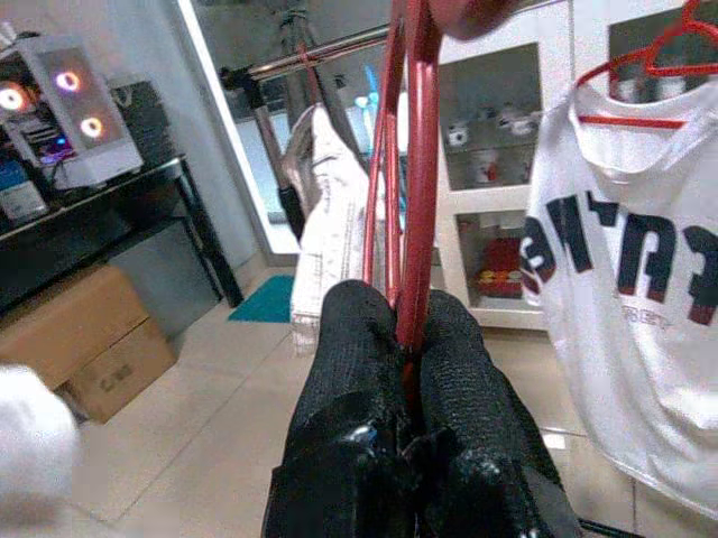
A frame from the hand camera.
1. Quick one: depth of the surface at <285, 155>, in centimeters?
65.5 centimeters
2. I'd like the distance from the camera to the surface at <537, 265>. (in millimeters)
645 millimeters
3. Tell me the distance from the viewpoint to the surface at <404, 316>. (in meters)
0.075 meters
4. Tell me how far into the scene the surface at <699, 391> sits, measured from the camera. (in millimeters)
474 millimeters
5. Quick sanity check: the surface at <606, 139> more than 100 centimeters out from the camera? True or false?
false
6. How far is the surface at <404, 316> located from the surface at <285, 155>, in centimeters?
61.3 centimeters
